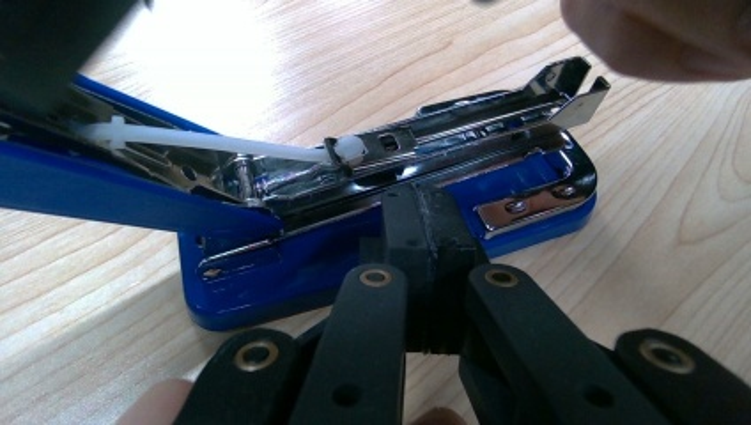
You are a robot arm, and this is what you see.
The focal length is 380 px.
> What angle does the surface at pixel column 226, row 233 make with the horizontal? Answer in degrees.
79
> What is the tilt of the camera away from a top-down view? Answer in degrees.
34
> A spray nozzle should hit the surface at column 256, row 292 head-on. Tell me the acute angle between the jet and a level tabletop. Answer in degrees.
82
